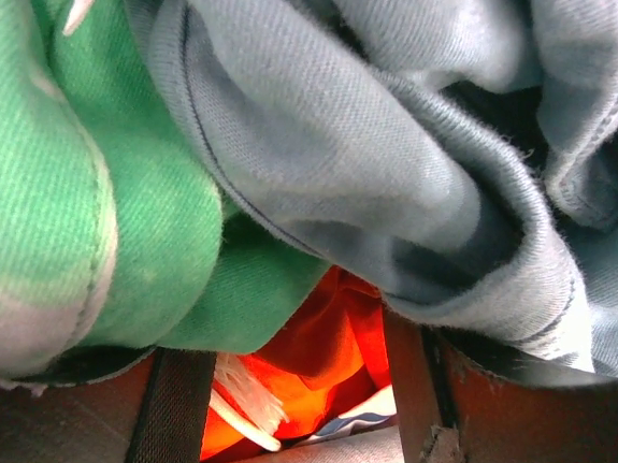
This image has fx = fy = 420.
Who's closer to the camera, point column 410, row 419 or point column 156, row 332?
point column 156, row 332
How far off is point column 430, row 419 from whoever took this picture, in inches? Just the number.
3.4
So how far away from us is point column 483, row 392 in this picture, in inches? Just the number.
2.5
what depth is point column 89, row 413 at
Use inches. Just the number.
2.3
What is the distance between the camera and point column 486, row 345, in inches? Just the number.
3.0
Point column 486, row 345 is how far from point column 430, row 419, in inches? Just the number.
0.9
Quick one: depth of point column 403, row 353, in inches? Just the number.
4.4
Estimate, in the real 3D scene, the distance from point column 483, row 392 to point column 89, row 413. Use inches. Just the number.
2.2
